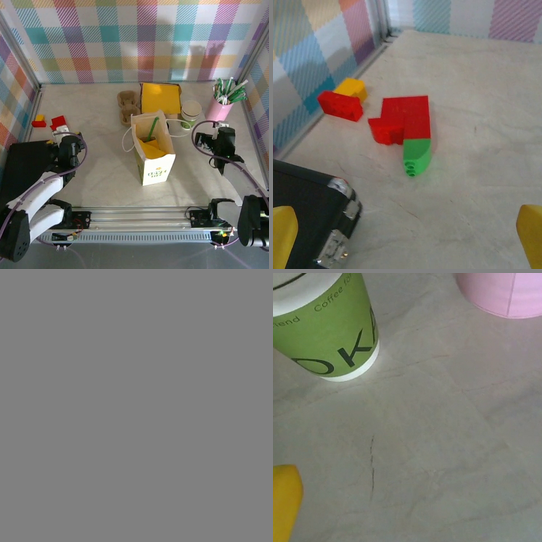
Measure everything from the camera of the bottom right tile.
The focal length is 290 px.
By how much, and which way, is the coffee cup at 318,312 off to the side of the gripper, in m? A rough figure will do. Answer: 0.06 m to the left
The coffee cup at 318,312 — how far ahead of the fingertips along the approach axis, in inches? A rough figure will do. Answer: 3 in
